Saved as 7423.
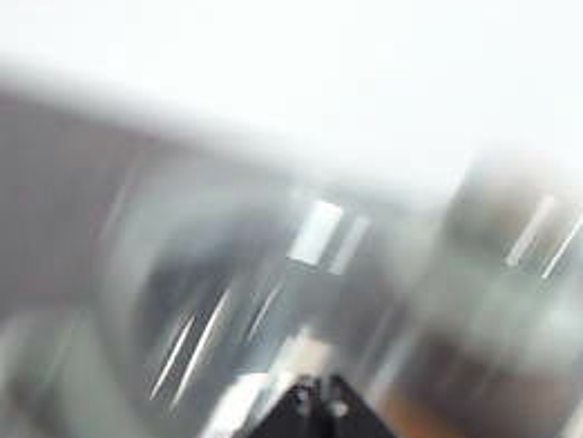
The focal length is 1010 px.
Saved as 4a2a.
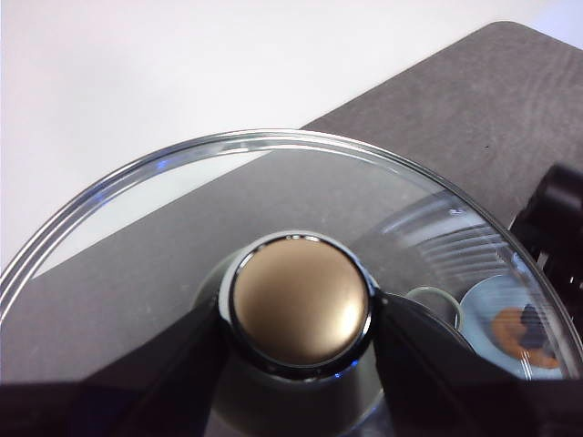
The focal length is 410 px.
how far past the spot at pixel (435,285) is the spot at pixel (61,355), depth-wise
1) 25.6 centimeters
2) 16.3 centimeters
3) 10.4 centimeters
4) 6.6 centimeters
3
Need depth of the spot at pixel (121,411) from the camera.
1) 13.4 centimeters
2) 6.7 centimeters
2
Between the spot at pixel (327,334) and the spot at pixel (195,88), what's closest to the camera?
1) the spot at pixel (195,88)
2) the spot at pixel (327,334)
2
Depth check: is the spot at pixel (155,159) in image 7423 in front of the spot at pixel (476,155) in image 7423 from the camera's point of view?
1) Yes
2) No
1
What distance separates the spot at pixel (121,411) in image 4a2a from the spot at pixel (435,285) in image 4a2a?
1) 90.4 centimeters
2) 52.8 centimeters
2
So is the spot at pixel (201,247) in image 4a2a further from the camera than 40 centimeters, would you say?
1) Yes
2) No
1
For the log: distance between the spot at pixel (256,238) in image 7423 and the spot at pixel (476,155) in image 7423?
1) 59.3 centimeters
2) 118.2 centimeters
1
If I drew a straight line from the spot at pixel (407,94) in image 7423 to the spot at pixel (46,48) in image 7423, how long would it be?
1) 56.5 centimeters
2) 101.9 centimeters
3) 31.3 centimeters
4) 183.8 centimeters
3
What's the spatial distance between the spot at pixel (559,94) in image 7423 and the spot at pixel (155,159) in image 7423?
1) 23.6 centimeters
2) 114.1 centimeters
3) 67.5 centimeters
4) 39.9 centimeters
4
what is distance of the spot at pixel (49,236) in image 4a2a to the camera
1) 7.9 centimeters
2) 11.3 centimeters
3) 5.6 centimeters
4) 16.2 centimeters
4
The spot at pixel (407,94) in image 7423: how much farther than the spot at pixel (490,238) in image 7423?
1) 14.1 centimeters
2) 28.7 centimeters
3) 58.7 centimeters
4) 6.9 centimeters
3
